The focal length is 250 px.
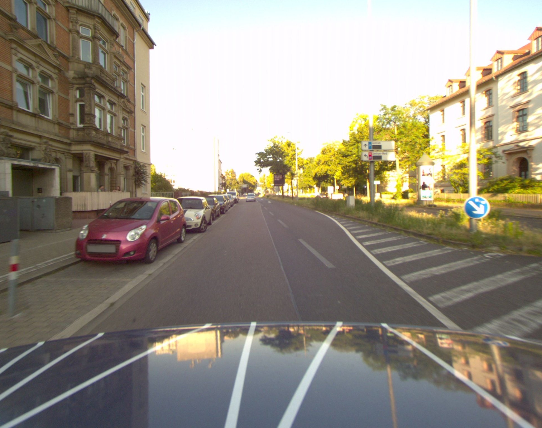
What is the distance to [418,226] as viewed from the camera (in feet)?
30.2

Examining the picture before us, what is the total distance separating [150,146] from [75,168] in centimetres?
964

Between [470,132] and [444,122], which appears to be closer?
[470,132]

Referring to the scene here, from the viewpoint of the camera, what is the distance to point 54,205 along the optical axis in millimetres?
8547

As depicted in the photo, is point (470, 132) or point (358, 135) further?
point (358, 135)

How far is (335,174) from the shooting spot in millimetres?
67467

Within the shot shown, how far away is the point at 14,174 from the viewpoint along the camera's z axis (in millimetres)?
10706

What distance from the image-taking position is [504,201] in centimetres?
2277

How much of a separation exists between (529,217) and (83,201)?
990 inches

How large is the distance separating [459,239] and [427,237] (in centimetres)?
100

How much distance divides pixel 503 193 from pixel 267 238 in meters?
24.4

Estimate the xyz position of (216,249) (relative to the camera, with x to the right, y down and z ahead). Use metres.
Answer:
(-1.71, 1.05, 7.71)

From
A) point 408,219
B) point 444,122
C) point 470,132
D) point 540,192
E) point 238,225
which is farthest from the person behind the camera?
point 444,122

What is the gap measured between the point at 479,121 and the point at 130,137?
37686mm

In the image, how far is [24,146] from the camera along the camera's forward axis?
10341 mm

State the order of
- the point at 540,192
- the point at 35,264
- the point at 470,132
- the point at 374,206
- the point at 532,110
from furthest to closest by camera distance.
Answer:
the point at 470,132 → the point at 532,110 → the point at 540,192 → the point at 374,206 → the point at 35,264

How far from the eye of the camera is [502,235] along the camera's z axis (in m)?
7.27

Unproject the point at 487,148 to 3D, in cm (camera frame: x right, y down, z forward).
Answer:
(2411, -749, 2982)

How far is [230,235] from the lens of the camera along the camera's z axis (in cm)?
1017

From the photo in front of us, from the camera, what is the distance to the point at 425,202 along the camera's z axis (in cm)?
2661

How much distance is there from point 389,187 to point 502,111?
27.1 m

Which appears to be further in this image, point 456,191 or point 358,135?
point 358,135

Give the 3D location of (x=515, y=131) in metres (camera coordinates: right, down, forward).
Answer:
(23.95, -8.18, 26.32)
